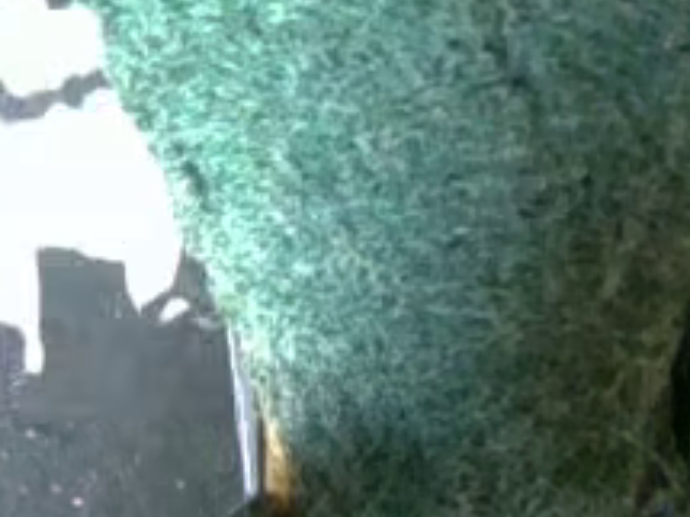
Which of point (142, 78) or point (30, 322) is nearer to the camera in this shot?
point (142, 78)

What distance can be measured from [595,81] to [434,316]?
21 millimetres

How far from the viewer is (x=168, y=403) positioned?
0.12 m

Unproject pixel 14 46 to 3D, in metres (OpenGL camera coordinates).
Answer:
(-0.031, 0.020, -0.102)

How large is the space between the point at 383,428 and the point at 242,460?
4.0 centimetres

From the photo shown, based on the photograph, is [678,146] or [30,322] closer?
[678,146]

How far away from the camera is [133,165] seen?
0.10 m

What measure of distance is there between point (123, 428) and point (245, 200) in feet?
0.17

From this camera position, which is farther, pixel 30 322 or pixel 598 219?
pixel 30 322

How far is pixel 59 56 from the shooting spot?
10.1 centimetres

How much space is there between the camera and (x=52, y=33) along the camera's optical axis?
10.1 centimetres

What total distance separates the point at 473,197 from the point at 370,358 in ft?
0.05

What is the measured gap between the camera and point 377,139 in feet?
0.24

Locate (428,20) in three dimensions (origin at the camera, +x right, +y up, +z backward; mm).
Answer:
(6, 16, -68)

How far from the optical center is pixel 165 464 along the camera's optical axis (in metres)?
0.12

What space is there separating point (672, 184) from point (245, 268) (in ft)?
0.10

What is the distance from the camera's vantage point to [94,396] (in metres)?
0.12

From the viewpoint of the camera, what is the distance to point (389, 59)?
70mm

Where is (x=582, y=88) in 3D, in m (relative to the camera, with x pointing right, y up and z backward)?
(0.016, 0.011, -0.068)

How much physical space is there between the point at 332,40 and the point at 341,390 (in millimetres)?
27

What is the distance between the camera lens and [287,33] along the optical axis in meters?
0.07
